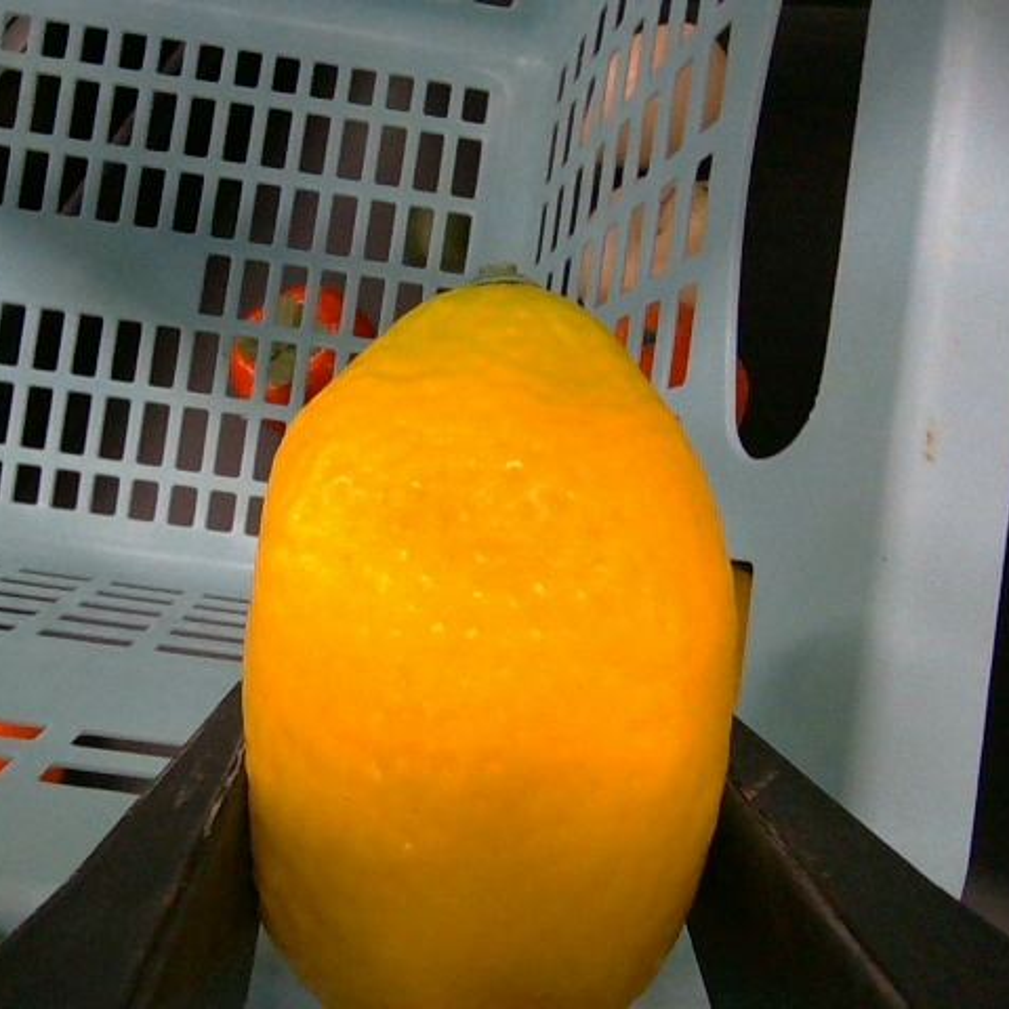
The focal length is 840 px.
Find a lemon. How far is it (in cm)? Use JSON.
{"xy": [484, 654], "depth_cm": 6.6}
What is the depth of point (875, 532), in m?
0.109
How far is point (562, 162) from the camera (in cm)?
28.0
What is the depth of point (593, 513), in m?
0.068
